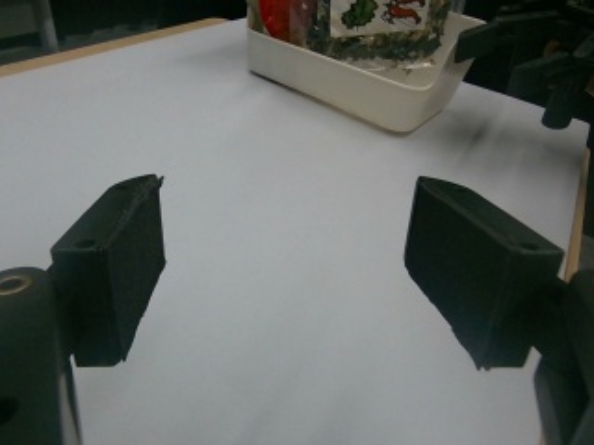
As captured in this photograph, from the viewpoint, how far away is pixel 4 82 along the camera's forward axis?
14.35 inches

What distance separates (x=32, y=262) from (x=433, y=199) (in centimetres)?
21.7

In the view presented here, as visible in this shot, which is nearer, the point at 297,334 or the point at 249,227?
the point at 297,334

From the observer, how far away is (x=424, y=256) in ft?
0.332

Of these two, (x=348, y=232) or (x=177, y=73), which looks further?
(x=177, y=73)

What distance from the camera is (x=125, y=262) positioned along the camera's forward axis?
7.6 centimetres

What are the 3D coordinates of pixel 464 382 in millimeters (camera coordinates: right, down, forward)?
(85, 82, 213)

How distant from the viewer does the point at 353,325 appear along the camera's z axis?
0.743 ft

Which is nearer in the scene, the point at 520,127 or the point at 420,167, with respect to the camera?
the point at 420,167

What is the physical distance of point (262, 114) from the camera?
0.402 metres

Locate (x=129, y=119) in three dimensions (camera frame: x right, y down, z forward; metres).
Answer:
(-0.152, -0.093, 0.351)

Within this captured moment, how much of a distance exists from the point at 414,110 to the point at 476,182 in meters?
0.086

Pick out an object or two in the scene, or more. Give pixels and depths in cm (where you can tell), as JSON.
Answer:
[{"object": "tray", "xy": [349, 78], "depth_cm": 39.8}, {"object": "bag", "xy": [372, 17]}]

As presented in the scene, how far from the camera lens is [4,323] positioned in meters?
0.058

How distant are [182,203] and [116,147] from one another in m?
0.089

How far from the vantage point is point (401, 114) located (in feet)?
1.285

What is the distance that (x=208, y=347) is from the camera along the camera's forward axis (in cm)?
19.8

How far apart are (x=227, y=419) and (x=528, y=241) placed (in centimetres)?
14.5
